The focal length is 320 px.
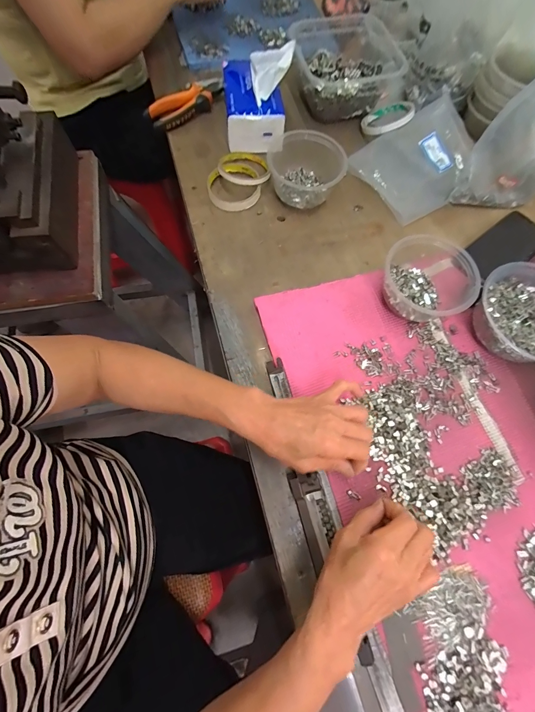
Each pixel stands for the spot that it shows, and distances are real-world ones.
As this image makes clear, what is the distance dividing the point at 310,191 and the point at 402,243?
6.88 inches

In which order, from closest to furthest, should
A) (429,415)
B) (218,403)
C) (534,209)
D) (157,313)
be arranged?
1. (218,403)
2. (429,415)
3. (534,209)
4. (157,313)

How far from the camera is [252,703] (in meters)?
0.253

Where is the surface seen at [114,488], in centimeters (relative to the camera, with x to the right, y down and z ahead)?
(-20.5, 17.9, 42.5)

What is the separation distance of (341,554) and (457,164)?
602mm

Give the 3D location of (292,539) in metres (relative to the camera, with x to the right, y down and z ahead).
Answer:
(0.028, 0.202, 0.348)

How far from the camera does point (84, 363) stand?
323 millimetres

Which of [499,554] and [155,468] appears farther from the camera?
[155,468]

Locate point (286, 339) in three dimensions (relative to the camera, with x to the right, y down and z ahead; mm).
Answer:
(25, -22, 416)

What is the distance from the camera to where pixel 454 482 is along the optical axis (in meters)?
0.362

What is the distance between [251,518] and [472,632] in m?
0.341

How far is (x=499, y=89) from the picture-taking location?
0.514 m

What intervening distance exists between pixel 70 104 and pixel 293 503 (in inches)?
36.49

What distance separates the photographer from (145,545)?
0.419m

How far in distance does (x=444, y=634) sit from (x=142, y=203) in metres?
1.207

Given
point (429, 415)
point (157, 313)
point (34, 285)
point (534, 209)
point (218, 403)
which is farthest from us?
point (157, 313)

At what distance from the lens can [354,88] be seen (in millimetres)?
513

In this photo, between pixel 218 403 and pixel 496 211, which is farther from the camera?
pixel 496 211

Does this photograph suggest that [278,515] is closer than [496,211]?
Yes

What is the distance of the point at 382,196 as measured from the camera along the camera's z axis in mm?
506

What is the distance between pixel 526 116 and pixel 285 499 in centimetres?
60.1

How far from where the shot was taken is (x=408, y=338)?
0.424m

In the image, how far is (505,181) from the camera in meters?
0.494
